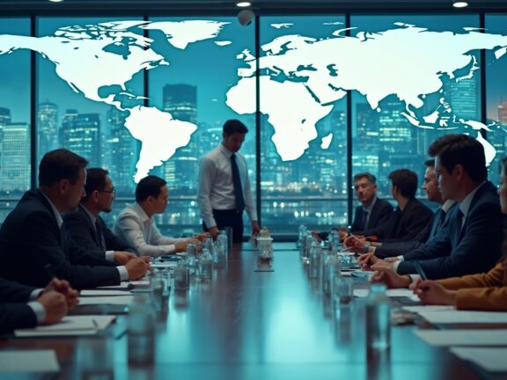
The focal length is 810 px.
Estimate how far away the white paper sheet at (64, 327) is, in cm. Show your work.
Endpoints: (17, 329), (107, 326)
Real size ≈ 24.9 cm
Size in the image = √((107 − 17)² + (329 − 326)²) = 90 px
Depth = focal length × real size ÷ size in the image = 810 × 24.9 ÷ 90 = 224.1 cm
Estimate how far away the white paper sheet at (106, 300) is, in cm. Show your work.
Endpoints: (78, 301), (133, 299)
Real size ≈ 19.0 cm
Size in the image = √((133 − 78)² + (301 − 299)²) = 55 px
Depth = focal length × real size ÷ size in the image = 810 × 19.0 ÷ 55 = 279.8 cm
